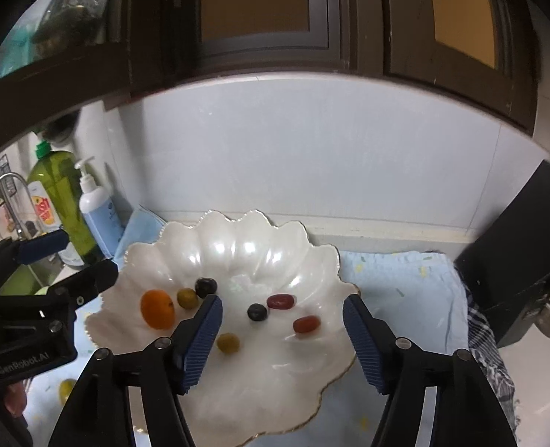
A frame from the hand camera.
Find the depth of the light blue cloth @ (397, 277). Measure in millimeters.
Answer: 270 millimeters
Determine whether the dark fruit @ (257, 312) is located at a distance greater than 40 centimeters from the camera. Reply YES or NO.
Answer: NO
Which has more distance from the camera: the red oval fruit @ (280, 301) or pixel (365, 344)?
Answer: The red oval fruit @ (280, 301)
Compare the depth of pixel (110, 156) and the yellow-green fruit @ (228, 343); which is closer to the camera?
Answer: The yellow-green fruit @ (228, 343)
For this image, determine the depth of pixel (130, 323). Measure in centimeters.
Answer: 21.1 centimeters
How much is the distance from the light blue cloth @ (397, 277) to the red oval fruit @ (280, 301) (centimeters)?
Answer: 16.2 centimeters
